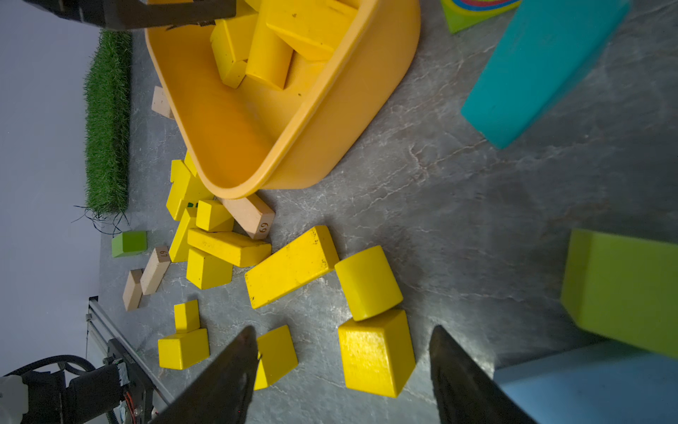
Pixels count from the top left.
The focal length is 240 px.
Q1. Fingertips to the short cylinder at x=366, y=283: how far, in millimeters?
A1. 36 millimeters

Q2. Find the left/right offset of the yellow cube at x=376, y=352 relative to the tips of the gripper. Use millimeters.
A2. right: 17 millimeters

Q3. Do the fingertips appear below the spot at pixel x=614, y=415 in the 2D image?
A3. no

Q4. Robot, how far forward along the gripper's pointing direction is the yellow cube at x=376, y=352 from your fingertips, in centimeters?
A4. 1.3 centimeters

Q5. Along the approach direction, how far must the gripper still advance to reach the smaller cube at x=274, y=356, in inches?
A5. 1.9 inches

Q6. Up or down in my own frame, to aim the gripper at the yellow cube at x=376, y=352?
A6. down

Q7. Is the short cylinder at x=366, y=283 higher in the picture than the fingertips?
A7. yes

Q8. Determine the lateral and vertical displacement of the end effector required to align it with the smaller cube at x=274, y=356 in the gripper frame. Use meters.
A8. left: 0.049 meters, down: 0.083 meters

